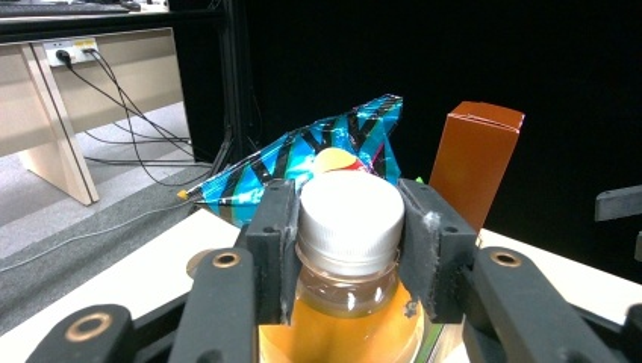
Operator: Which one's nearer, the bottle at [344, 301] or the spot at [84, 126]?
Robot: The bottle at [344, 301]
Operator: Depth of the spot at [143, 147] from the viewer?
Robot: Around 191 centimeters
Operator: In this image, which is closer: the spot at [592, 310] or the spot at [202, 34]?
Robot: The spot at [592, 310]
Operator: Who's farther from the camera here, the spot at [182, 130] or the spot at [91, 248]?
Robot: The spot at [182, 130]
